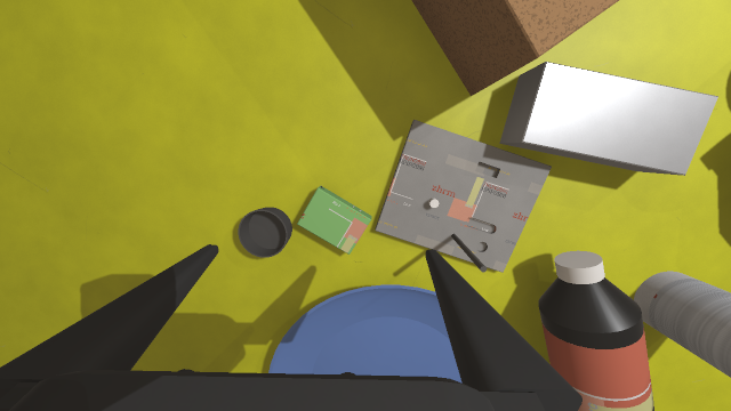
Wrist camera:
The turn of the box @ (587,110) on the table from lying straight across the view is 11°.
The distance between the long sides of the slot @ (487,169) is 0.8 centimetres.
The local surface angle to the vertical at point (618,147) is 90°.
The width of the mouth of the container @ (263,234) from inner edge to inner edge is 4.0 centimetres.
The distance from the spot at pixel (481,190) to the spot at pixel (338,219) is 12.2 centimetres.
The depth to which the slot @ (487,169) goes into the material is 0.5 centimetres.
